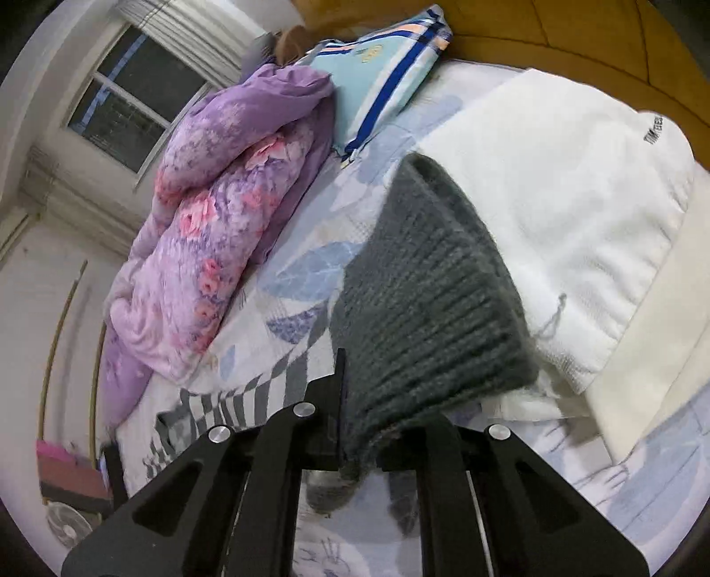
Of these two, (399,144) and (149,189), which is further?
(149,189)

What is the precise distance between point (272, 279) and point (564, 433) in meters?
0.474

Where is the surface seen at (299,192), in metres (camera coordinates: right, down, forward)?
(-0.107, -0.200, 0.515)

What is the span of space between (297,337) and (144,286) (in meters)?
0.600

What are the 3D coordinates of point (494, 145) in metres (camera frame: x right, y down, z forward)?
(0.118, -0.123, 0.182)

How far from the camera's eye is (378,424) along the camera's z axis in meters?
0.064

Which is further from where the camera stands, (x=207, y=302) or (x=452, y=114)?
(x=207, y=302)

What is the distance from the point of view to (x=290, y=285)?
0.437 m

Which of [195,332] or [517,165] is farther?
[195,332]

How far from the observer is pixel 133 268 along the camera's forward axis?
1.059m

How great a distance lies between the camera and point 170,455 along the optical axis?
1.565ft

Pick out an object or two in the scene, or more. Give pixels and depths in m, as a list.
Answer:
- white garment (577, 200): 0.125 m

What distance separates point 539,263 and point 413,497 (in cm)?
22.5

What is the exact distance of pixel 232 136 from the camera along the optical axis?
1.275ft

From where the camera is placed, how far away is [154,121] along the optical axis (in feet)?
5.941

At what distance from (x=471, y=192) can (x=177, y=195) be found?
1.920 ft

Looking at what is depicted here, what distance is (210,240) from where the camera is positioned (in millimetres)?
445

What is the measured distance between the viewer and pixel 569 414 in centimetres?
13.6
